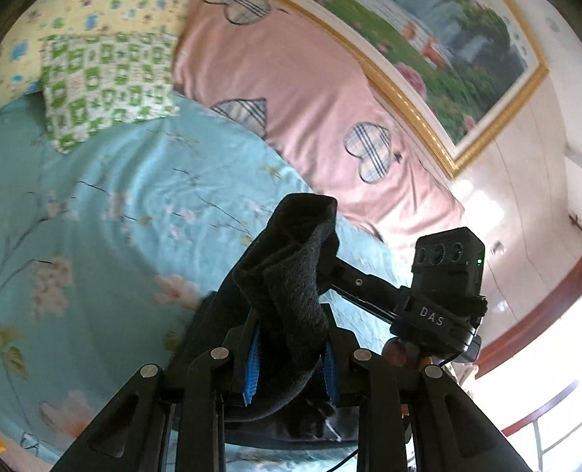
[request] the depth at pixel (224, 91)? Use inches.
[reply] 21.2
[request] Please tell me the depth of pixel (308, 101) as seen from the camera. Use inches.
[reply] 22.2
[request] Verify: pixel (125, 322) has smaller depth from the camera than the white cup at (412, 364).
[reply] Not found
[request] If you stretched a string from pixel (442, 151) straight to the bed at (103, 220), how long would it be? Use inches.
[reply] 45.0
